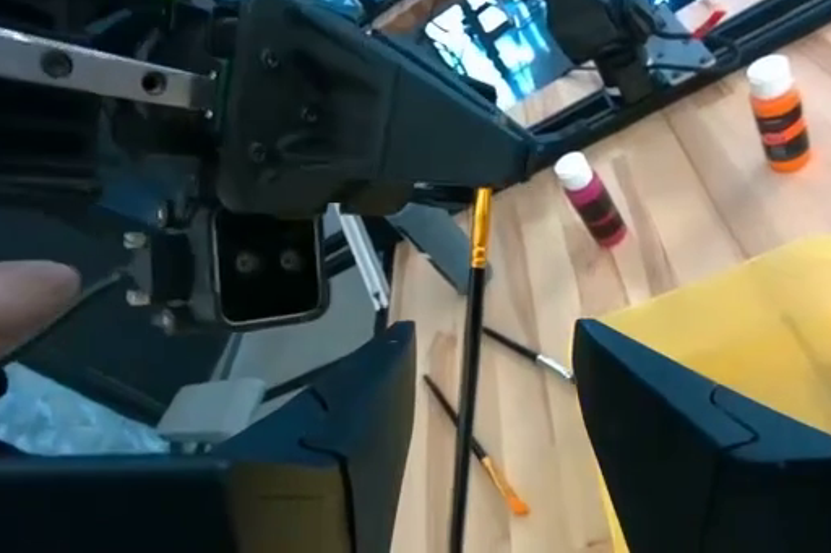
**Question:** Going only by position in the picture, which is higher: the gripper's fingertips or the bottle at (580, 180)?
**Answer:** the bottle at (580, 180)

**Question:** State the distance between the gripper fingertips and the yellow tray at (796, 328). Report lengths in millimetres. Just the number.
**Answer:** 343

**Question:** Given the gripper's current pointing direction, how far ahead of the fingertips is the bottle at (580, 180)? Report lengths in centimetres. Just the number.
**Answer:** 35.4

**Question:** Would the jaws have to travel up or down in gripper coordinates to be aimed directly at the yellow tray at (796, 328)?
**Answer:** down

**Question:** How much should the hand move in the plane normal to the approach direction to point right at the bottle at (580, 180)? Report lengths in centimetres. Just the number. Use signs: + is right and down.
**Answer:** +9.5, +4.3

